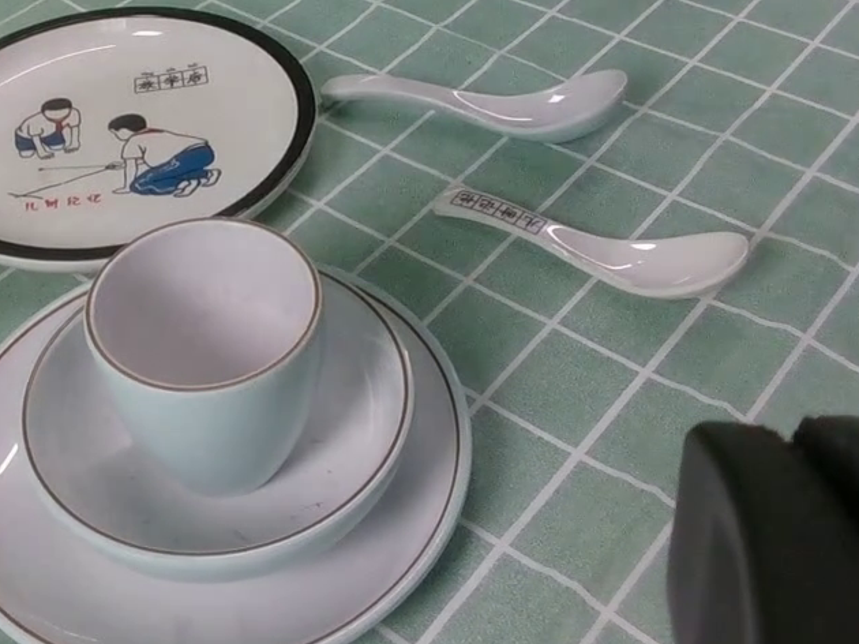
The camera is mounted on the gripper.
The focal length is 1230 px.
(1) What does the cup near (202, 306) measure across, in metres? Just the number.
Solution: 0.067
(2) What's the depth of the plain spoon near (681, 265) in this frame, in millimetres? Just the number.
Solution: 477
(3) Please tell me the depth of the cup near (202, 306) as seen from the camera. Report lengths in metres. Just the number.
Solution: 0.405
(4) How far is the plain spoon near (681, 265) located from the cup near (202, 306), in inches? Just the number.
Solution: 7.6
